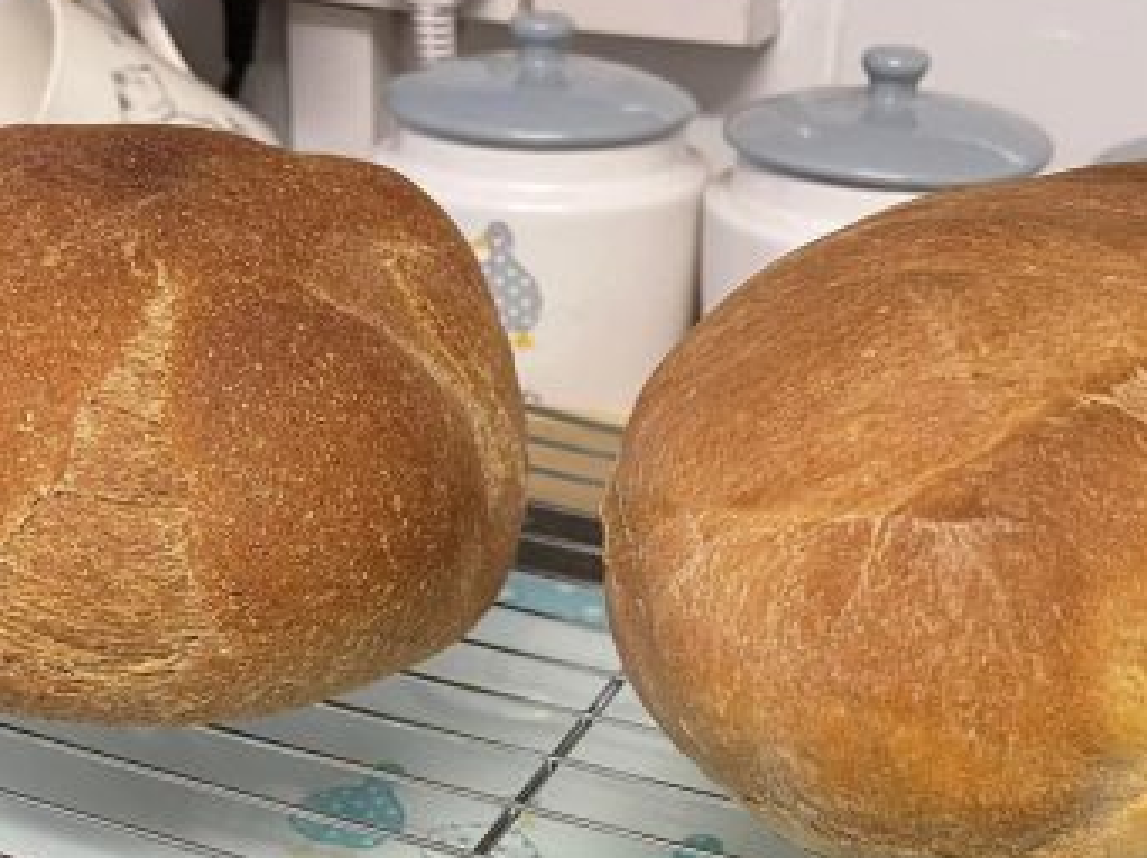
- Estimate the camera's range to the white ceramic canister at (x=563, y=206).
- 989 mm.
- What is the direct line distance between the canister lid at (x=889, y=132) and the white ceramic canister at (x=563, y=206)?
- 117 mm.
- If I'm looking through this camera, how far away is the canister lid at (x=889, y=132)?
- 966 mm.
